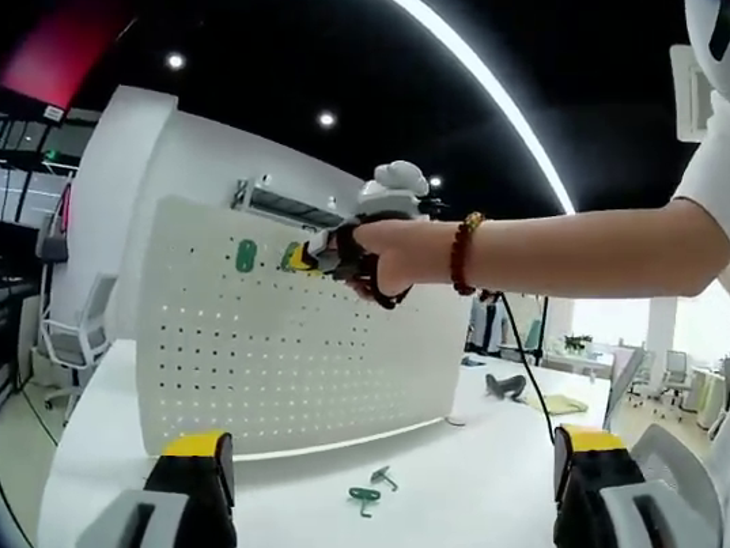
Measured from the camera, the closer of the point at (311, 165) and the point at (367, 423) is the point at (367, 423).
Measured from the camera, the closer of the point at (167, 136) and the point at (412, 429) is the point at (412, 429).
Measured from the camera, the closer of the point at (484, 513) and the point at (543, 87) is the point at (484, 513).
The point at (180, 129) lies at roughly two hundred fifteen centimetres from the camera.
